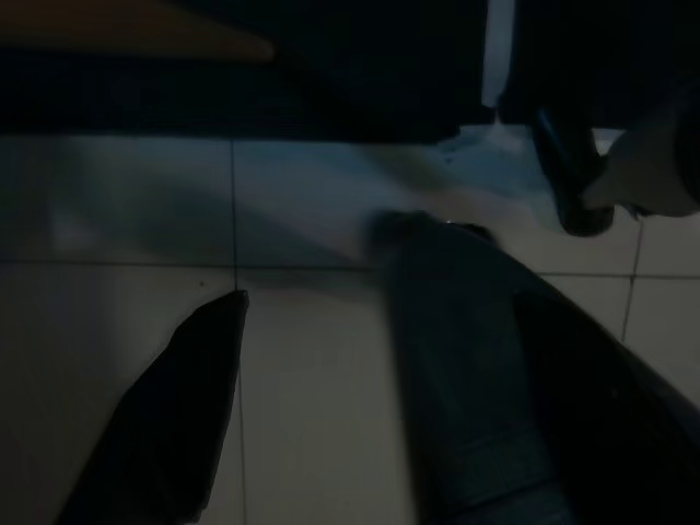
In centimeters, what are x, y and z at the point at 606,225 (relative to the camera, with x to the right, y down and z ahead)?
(31.0, -4.3, 54.4)

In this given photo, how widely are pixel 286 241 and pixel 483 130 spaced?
0.936 feet

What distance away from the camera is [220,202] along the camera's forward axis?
56.2 centimetres

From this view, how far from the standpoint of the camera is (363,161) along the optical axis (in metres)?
0.553

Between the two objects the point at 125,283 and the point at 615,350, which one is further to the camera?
the point at 125,283

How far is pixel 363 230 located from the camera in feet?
1.857

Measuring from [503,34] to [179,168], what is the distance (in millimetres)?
426

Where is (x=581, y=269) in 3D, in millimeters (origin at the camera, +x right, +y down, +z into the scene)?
(306, 11, 598)

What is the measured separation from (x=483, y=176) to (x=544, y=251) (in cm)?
12.8

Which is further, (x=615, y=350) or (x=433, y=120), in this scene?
(x=433, y=120)

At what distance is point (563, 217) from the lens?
0.558m

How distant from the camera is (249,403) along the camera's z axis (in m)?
0.611

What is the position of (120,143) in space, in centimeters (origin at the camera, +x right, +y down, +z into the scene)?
(-28.4, -14.3, 54.2)

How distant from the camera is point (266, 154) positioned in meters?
0.547

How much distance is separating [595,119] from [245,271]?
0.483 m

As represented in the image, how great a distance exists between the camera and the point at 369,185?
1.833ft

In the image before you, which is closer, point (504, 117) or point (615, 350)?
point (615, 350)

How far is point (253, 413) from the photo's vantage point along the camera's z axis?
61.5 cm

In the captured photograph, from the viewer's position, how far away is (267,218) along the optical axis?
56.8 centimetres

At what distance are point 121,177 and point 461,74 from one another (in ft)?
1.430

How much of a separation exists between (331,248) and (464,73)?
0.268 meters
